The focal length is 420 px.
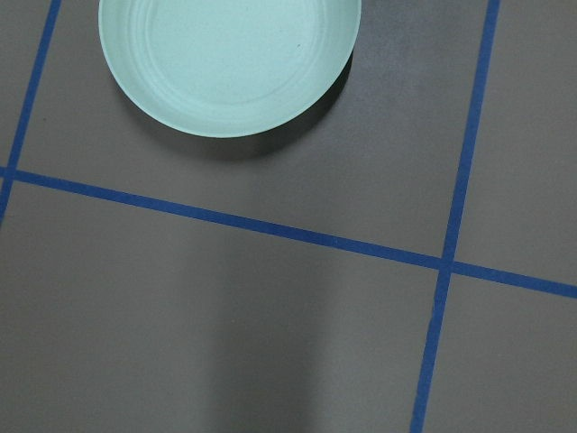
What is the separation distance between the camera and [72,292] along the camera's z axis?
37.6cm

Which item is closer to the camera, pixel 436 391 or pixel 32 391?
pixel 436 391

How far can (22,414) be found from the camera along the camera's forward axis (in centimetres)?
37.0

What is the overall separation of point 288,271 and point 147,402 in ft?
0.553

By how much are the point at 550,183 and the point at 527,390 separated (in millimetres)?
171

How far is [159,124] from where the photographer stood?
1.258 ft

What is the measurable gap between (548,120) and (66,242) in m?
0.439

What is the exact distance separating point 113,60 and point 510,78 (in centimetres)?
34.7

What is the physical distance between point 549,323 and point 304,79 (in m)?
0.289

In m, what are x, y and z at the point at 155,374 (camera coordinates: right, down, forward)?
(-0.116, 0.140, 0.363)

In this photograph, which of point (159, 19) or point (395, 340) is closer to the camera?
point (395, 340)

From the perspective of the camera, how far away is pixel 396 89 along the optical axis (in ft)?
1.205

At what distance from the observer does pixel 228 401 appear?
35.6 centimetres

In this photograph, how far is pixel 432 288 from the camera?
1.149ft

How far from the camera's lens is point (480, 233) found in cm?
35.1

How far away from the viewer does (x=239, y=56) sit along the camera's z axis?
0.377 m

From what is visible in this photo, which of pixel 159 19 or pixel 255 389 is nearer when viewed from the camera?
pixel 255 389

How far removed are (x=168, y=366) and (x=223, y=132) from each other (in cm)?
20.9

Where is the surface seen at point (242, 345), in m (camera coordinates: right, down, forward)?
(-0.040, 0.112, 0.360)

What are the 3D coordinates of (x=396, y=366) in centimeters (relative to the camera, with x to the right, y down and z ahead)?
(9.0, 12.7, 34.7)

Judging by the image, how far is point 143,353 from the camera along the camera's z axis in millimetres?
366
